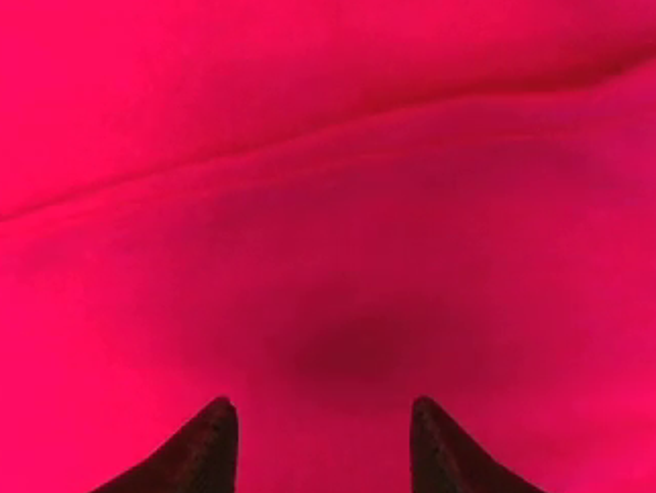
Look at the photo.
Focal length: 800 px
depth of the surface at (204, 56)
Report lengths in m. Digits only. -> 0.132
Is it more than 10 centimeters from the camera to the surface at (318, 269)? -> yes
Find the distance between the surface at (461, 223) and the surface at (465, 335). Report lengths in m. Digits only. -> 0.024
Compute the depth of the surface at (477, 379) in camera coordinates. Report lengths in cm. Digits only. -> 15.7
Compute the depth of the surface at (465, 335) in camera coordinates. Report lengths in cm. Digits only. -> 15.2
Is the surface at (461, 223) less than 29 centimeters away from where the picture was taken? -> yes
